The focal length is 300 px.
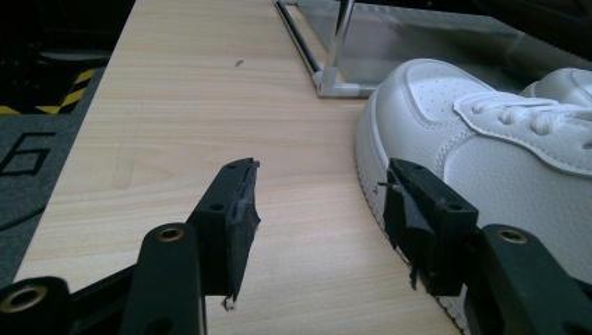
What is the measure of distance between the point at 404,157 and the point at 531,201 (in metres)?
0.061

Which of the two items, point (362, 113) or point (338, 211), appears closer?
point (338, 211)

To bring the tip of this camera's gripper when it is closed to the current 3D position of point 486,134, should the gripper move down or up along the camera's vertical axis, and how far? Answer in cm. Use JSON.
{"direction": "up", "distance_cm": 2.2}

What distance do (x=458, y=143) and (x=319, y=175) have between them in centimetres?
8.5

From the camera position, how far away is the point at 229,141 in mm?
208

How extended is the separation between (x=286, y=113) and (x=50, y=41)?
1.641 metres

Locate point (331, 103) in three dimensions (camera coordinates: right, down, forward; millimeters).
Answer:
(31, -55, 263)

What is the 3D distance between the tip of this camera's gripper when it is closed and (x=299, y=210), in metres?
0.064

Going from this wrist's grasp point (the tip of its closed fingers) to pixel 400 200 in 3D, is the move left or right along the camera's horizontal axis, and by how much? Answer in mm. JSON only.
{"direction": "right", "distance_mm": 21}

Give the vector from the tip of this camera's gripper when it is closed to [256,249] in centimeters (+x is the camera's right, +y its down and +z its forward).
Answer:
(-3.0, 3.4, 4.0)

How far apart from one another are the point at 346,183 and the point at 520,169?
0.096 meters

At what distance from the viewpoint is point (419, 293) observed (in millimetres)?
148

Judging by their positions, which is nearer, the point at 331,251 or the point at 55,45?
the point at 331,251

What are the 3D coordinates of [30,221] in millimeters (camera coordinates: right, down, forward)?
(-734, 147, 829)

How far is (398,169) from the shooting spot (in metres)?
0.097

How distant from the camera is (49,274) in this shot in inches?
5.12

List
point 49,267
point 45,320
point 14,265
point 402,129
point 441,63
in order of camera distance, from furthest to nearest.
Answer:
1. point 14,265
2. point 441,63
3. point 402,129
4. point 49,267
5. point 45,320

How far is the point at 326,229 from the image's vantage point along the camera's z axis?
0.168m

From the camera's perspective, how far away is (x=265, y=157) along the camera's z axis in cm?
20.3

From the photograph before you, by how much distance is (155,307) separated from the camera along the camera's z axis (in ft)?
0.162

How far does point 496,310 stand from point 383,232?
0.110 meters

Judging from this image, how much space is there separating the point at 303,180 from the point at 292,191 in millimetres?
12

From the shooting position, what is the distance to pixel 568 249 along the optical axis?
0.099 meters

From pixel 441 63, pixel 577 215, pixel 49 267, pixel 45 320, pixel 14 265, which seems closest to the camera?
pixel 45 320

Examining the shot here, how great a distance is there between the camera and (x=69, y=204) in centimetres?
15.6

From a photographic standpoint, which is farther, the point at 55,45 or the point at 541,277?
the point at 55,45

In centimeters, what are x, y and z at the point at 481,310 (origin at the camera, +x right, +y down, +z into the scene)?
(4.0, 3.1, 6.5)
